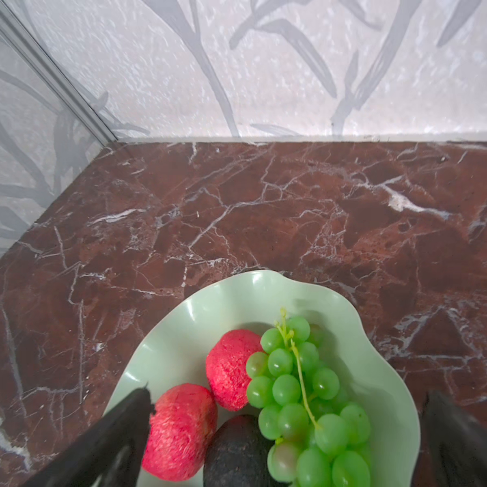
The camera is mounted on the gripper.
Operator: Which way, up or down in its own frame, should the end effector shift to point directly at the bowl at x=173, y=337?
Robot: down
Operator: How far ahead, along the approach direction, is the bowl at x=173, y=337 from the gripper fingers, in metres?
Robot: 0.123 m
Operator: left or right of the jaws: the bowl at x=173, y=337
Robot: left
